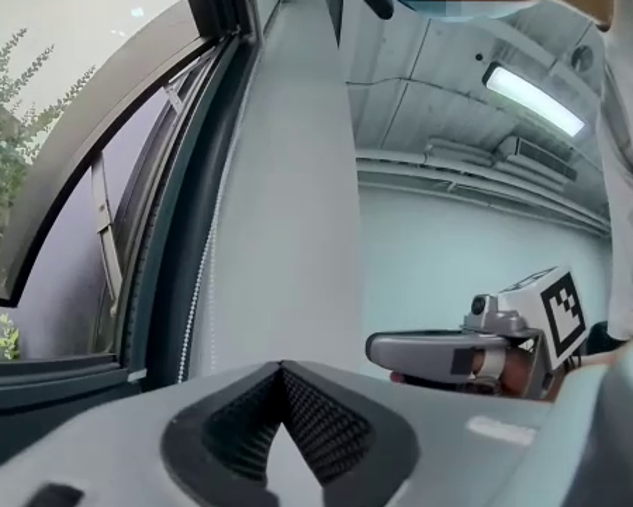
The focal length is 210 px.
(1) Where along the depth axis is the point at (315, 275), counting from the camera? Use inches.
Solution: 11.8 in
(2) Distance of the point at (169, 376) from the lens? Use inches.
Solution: 8.0 in
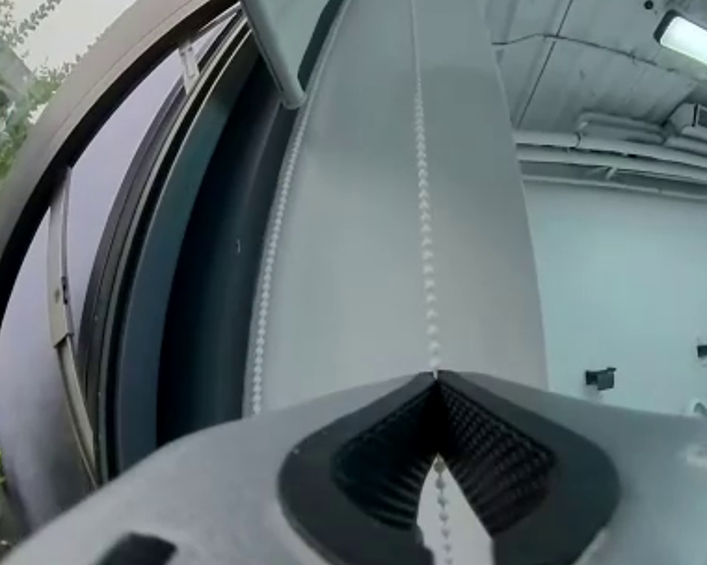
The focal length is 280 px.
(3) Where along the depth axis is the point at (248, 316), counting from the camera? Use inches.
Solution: 9.0 in
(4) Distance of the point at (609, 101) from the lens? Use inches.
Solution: 45.0 in
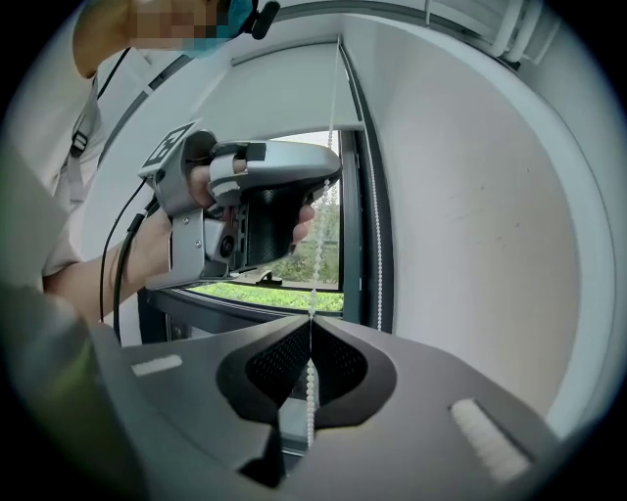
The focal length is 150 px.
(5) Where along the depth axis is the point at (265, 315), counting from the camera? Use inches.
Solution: 11.1 in
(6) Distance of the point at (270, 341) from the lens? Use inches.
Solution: 2.7 in
